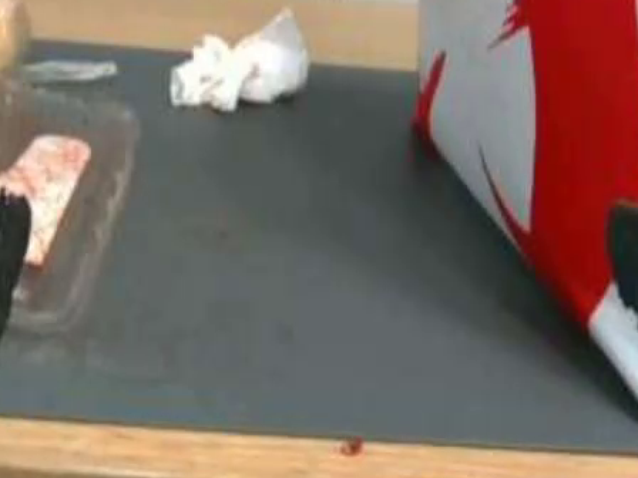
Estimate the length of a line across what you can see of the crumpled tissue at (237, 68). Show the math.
Real size ≈ 11.5 cm
Edges: (170, 90), (306, 47)
Apparent size = √((306 − 170)² + (90 − 47)²) = 143 px
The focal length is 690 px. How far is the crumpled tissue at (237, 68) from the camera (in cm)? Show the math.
Distance from the camera = focal length × real size / apparent size = 690 × 11.5 / 143 = 55.5 cm
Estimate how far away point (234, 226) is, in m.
0.394
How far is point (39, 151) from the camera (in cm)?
43.1
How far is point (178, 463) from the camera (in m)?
0.258
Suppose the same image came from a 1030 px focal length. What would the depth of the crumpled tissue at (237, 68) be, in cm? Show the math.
Distance from the camera = focal length × real size / apparent size = 1030 × 11.5 / 143 = 82.8 cm
